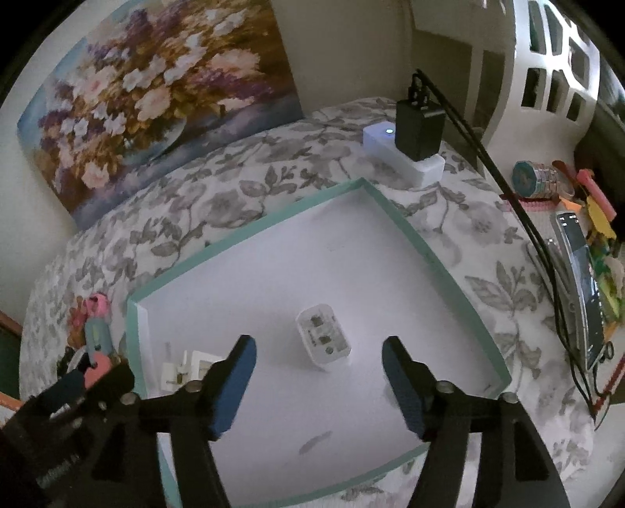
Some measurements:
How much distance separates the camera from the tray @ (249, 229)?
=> It's 0.228 m away.
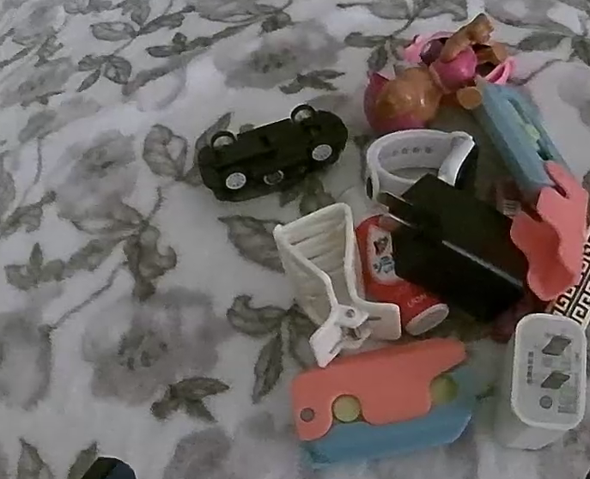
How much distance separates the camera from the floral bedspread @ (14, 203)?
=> It's 0.316 m away.
